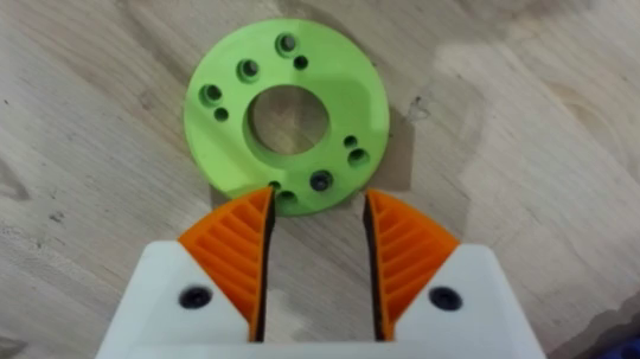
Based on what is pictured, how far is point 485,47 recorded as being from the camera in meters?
0.193

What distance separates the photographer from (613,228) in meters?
0.232

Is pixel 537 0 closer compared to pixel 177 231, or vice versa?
pixel 537 0

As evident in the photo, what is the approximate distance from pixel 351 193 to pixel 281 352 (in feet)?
0.388

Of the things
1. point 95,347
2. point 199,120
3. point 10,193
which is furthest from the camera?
point 95,347

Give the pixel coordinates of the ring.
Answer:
[285, 113]

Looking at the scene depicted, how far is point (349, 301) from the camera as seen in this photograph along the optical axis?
24.7 centimetres

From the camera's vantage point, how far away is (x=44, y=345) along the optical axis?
0.255 metres

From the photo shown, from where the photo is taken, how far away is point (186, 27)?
18.7 cm

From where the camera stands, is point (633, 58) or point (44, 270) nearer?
point (633, 58)

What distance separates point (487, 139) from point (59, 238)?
0.225m

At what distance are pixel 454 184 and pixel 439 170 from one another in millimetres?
12

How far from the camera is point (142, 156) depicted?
210 mm

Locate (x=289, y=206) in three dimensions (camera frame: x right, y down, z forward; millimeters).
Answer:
(-14, 13, 200)

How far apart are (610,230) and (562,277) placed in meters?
0.036

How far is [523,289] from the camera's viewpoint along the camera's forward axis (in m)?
0.247

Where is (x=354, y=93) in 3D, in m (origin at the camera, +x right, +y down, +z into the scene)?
(0.014, -0.036, 0.181)

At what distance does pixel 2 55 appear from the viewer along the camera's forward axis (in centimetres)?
18.9
